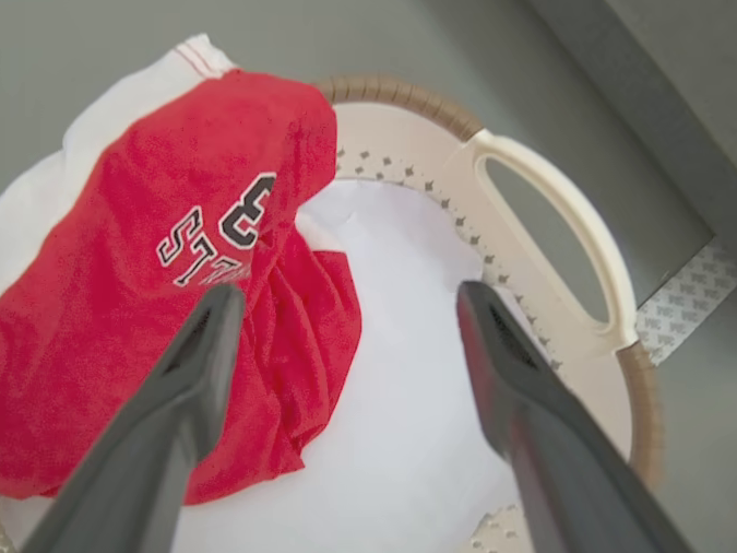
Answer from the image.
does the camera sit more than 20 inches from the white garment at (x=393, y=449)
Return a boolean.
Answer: false
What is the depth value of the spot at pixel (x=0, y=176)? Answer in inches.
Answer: That's 13.4 inches.
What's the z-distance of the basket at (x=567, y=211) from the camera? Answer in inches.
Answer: Roughly 9.0 inches from the viewpoint.
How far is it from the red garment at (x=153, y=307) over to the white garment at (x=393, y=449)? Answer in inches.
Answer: Looks like 5.9 inches.
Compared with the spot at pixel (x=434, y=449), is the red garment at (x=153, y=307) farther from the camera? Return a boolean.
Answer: false
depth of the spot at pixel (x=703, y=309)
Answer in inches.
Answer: I'd say 17.3 inches.
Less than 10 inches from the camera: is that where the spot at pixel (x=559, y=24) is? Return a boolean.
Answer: false
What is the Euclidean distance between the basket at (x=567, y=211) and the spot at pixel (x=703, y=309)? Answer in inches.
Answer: About 11.2 inches apart.
